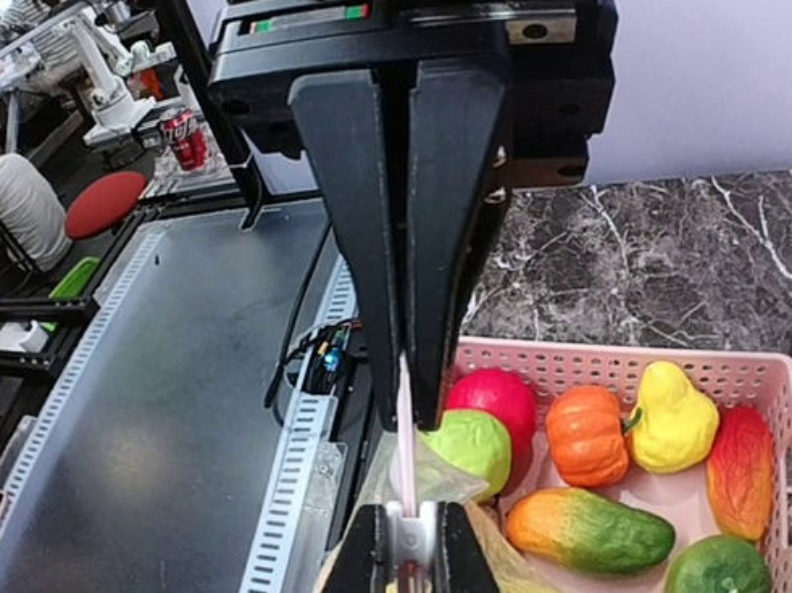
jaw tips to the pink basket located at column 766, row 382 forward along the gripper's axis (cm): 22.0
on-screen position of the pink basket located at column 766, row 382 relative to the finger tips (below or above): above
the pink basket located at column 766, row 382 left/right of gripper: right
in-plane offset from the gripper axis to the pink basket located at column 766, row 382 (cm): right by 27.8, then down by 16.3
